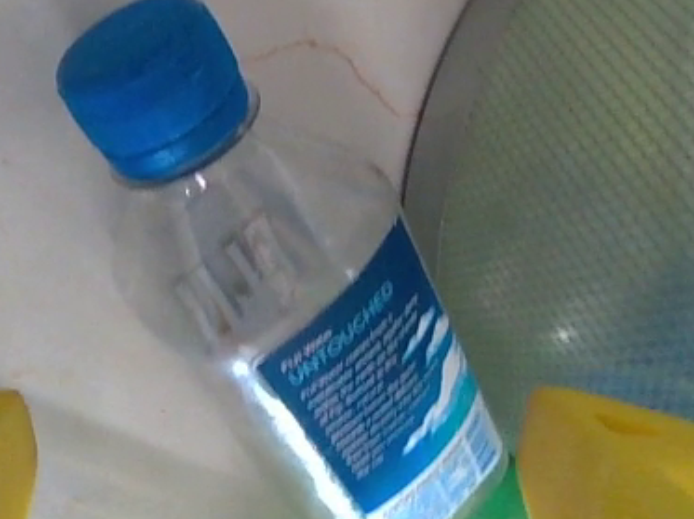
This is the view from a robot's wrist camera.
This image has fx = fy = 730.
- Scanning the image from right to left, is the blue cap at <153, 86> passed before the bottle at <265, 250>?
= no
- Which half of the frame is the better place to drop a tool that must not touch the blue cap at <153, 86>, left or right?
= right
